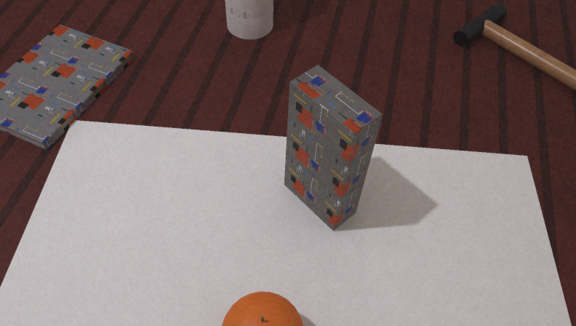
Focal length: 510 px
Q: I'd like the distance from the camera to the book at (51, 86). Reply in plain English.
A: The distance between the lens and the book at (51, 86) is 724 millimeters.
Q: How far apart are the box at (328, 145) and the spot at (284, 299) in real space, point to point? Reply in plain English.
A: The direct distance between the box at (328, 145) and the spot at (284, 299) works out to 159 millimeters.
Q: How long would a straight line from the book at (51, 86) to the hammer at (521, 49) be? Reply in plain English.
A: The Euclidean distance from the book at (51, 86) to the hammer at (521, 49) measures 708 millimeters.
